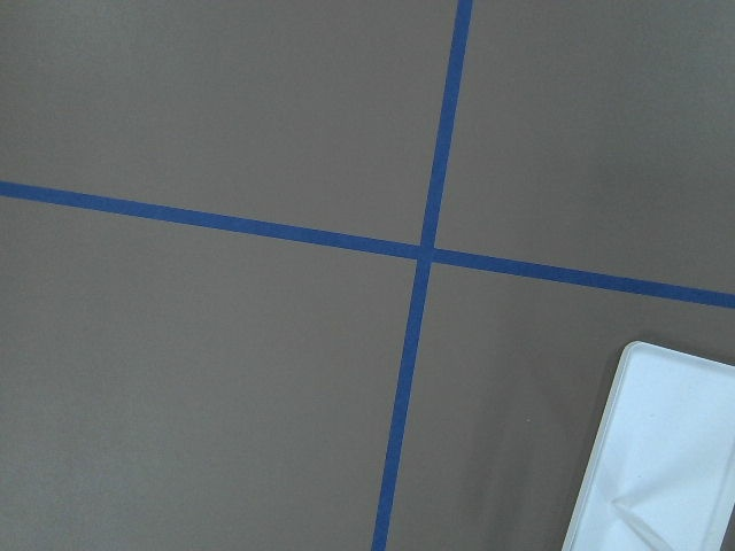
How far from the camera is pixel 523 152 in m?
0.368

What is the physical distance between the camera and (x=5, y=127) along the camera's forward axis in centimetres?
36.5

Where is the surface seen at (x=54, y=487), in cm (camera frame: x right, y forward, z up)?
(-22.5, 38.1, -15.0)

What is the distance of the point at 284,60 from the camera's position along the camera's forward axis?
1.192 ft

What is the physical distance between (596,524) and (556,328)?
144mm

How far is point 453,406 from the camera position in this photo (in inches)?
14.91

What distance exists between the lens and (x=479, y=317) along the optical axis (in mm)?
375

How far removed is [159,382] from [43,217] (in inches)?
5.50

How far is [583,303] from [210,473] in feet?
0.952

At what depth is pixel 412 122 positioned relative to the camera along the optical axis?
36.6 centimetres

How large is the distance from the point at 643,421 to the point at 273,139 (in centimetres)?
32.6

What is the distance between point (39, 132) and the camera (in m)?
0.366

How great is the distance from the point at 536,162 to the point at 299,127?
165mm

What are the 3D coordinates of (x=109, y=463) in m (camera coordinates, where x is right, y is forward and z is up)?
(-0.184, 0.380, -0.132)

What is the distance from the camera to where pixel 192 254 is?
0.371 m

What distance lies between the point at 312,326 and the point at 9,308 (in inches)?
8.38

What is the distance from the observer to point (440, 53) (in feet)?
1.192

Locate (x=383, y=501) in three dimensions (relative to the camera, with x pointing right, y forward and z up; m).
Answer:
(0.011, 0.383, -0.159)
